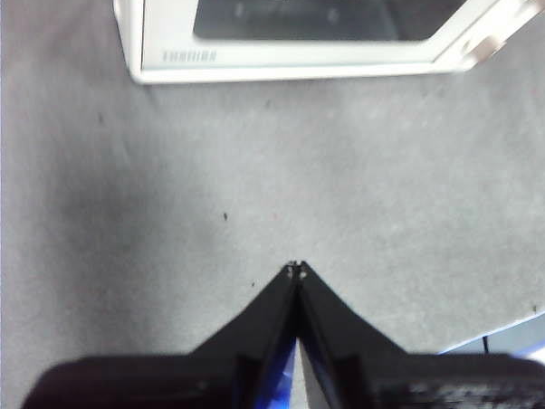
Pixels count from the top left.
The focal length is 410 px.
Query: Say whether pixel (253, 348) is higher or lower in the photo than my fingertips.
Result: In the photo, pixel (253, 348) appears lower than the fingertips.
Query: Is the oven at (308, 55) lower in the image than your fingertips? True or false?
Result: False.
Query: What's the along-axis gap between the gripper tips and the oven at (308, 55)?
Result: In the gripper's forward direction, the gap from the tips to the oven at (308, 55) measures 26.8 cm.
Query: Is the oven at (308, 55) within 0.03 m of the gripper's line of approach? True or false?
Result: False.
